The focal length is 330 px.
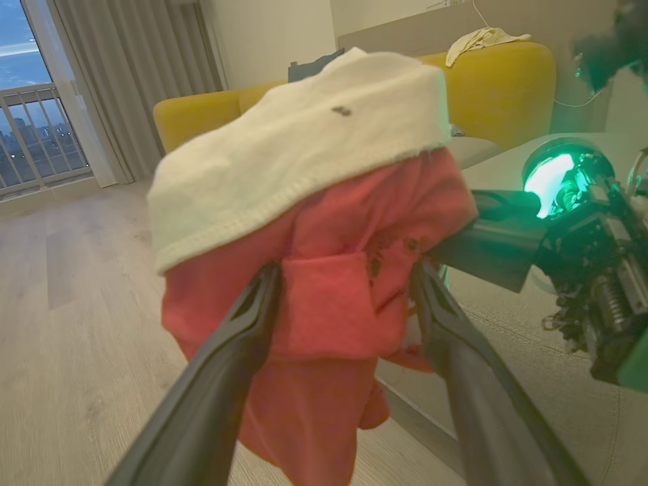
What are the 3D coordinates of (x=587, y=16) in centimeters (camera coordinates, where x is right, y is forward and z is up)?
(95.3, 105.1, 82.6)

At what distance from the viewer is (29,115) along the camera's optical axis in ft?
9.601

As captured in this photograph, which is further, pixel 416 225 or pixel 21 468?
pixel 21 468

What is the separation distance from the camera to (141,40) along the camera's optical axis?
3.119 meters

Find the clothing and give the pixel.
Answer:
(330,270)

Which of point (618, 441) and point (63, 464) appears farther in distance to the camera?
point (63, 464)

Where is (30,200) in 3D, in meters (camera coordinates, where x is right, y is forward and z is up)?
(-2.488, 2.918, 0.359)

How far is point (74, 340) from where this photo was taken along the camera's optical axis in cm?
109.3

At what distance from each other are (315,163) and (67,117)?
12.858 feet

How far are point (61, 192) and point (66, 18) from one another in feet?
4.807

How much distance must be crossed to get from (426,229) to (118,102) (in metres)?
3.812

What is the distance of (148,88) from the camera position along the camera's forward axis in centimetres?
324.1

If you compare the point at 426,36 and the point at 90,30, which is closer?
the point at 426,36

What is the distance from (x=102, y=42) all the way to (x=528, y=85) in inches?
136.64

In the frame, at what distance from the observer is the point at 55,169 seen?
123.00 inches

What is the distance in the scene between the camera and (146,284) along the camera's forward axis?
1.349 meters

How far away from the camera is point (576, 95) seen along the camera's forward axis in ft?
3.835

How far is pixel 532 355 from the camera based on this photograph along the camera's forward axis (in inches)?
13.58
